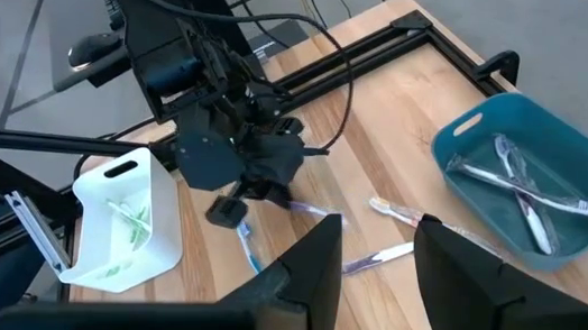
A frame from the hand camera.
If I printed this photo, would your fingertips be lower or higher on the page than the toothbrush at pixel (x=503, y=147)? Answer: lower
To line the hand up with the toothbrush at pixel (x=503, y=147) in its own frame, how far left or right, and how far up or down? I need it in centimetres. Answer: right 20.5; down 9.2
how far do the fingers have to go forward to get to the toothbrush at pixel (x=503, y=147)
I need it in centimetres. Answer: 38.0
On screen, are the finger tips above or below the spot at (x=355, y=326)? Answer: above
